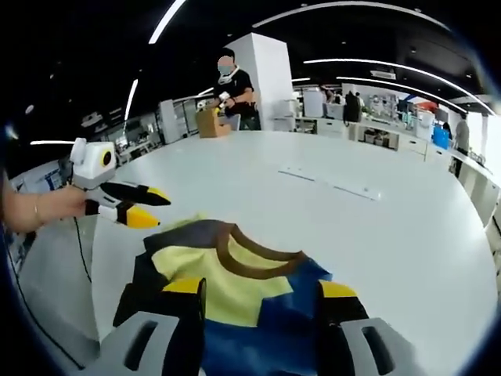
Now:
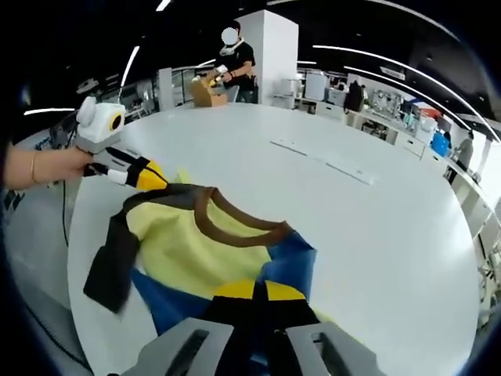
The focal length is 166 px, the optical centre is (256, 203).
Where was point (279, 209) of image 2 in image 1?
[295, 239]
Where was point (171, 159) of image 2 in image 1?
[185, 196]
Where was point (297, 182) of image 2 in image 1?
[309, 211]
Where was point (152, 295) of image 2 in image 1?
hidden
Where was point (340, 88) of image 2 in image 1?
[337, 100]
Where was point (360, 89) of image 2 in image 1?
[356, 99]
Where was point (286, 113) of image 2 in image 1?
[290, 137]
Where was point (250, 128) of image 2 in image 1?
[257, 158]
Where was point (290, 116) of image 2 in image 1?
[293, 140]
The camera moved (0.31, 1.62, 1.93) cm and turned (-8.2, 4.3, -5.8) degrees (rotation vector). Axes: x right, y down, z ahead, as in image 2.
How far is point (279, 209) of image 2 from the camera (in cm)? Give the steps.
Same point in image 1: (295, 239)
Lens distortion: small
With the camera's turn undone = (295, 239) rotated by (8.2, -4.3, 5.8) degrees = (279, 217)
Disparity in y = 217 - 209 = 8 px, too small to triangulate
Depth: about 23.9 cm
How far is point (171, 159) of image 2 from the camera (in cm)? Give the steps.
Same point in image 1: (185, 196)
Lens distortion: too large to triangulate
Depth: about 37.0 cm
